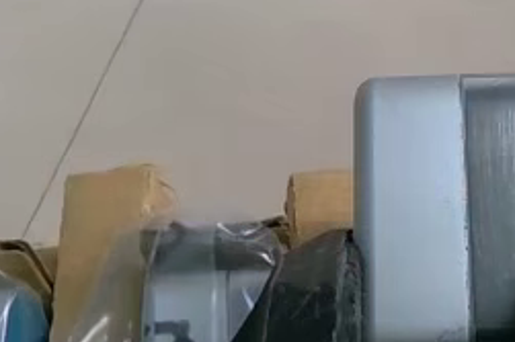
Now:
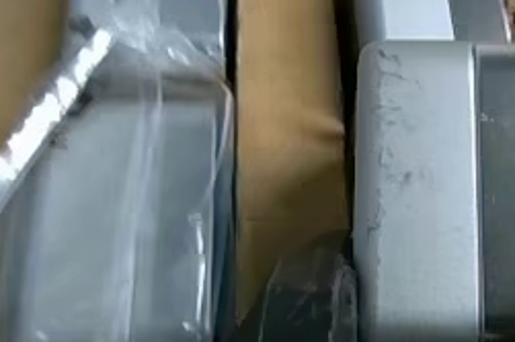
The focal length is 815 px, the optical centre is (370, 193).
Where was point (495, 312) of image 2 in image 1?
moved
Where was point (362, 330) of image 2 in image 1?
on the gripper
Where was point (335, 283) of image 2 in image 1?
on the gripper
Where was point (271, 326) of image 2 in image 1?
on the gripper
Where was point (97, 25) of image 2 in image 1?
out of view
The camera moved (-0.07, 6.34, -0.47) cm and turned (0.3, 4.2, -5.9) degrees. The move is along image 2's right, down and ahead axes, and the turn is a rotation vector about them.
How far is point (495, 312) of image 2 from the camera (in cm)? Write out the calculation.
Match in image 1: it moved, so can't triangulate
Depth by eye ≈ 8.3 cm
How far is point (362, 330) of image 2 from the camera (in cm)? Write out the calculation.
Match in image 1: it moves with the camera, so can't triangulate
Depth by eye ≈ 8.4 cm
